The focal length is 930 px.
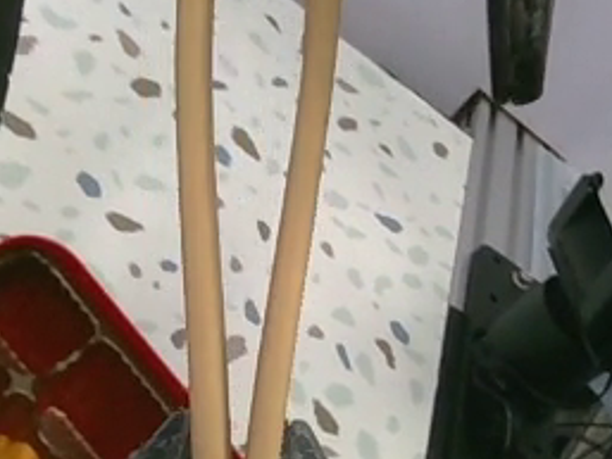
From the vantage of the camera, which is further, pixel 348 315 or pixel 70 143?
pixel 348 315

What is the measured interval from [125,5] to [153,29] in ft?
0.074

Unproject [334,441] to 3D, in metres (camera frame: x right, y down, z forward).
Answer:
(0.014, 0.105, 0.456)

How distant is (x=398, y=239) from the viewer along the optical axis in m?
0.597

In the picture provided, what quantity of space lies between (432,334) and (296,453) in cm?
44.8

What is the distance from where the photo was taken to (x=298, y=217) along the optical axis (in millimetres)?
123

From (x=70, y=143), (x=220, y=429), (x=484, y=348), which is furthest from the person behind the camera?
(x=484, y=348)

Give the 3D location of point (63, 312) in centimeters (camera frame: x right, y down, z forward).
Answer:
(-9.3, 3.2, 35.2)

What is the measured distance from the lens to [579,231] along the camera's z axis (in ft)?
1.595

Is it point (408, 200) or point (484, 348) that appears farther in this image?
point (408, 200)

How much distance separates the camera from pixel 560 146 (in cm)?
80.5

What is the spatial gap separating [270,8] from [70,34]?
7.57 inches

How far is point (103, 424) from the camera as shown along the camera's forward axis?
35.5 cm

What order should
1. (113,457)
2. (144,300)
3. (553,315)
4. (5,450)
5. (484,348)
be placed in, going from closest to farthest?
(5,450) → (113,457) → (144,300) → (553,315) → (484,348)

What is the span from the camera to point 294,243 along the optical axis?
0.122 meters

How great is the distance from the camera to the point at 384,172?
0.636m

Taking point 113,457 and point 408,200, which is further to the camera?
point 408,200

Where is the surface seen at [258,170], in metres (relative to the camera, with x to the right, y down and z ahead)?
(-0.028, -0.035, 0.554)

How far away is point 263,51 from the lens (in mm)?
636

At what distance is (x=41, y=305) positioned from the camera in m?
0.353

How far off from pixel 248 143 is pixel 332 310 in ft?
0.387

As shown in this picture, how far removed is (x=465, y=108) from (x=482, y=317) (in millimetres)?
263

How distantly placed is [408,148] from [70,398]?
37.9 centimetres
